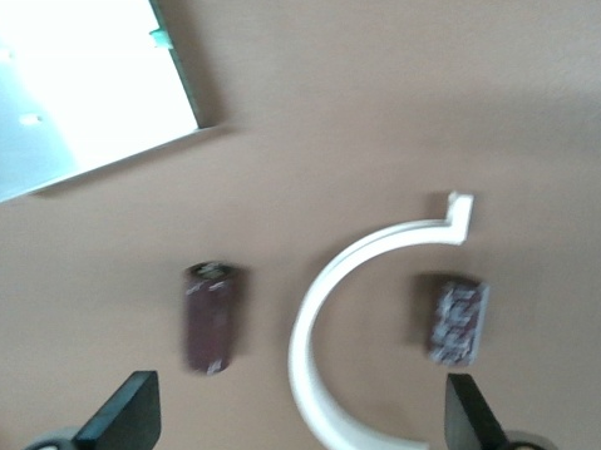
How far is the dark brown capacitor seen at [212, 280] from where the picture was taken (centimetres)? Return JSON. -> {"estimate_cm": 28.1}
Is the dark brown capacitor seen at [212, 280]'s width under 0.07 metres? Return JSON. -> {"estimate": true}
